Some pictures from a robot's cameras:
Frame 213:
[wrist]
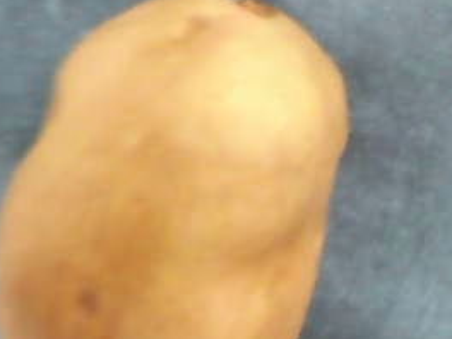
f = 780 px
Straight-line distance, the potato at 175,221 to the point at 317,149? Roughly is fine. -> about 29 mm
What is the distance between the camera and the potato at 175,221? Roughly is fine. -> about 132 mm
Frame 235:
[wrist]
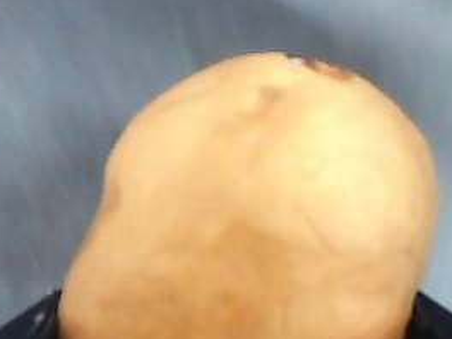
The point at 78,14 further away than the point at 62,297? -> yes
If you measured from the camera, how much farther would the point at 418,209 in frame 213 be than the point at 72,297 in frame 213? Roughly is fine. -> about 36 mm
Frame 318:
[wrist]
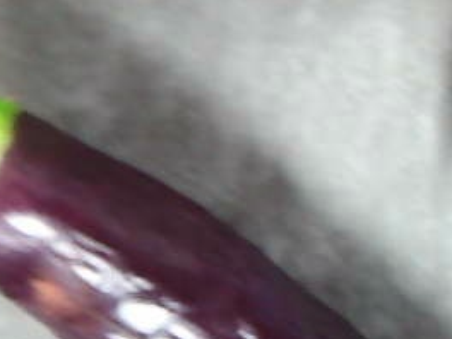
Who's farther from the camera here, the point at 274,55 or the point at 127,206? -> the point at 274,55
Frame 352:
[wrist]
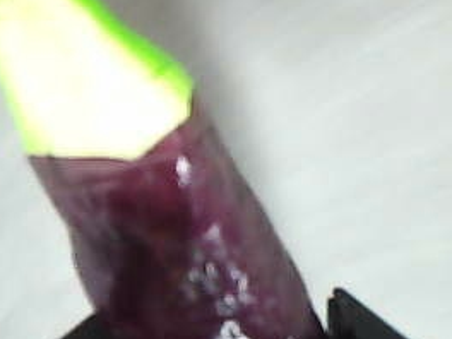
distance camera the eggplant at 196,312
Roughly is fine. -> about 98 mm
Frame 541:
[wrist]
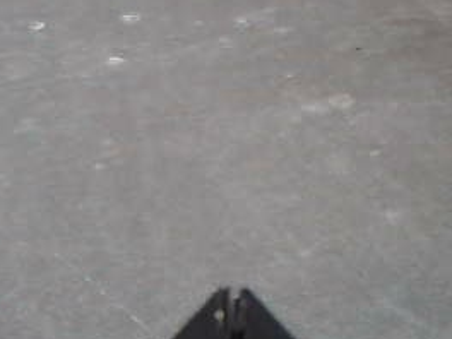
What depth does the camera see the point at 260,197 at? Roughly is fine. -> about 369 mm
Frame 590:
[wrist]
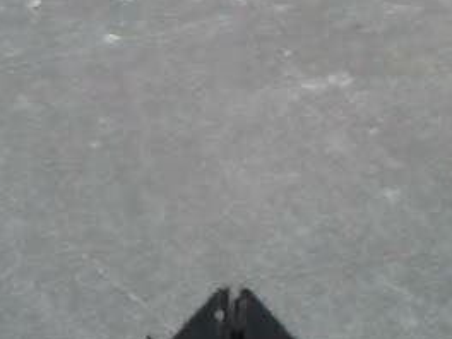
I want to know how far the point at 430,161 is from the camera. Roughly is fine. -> about 372 mm
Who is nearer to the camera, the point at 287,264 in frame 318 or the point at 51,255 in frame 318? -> the point at 51,255 in frame 318
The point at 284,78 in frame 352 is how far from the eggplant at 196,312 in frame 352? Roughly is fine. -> about 133 mm
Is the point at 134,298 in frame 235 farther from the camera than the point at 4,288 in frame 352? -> no
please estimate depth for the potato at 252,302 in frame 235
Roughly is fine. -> about 104 mm
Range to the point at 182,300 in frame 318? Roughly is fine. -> about 132 mm
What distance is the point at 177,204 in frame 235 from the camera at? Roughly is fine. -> about 108 mm
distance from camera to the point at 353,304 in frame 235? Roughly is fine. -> about 106 mm
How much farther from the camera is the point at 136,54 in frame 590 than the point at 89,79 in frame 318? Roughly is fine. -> 327 mm
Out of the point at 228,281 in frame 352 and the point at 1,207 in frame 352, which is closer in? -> the point at 228,281 in frame 352
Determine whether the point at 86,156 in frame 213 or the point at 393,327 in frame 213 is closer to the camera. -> the point at 86,156 in frame 213
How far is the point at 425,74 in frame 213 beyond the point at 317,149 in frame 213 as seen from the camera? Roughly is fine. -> about 30 mm
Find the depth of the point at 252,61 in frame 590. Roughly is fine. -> about 464 mm
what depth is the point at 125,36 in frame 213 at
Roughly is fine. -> about 138 mm
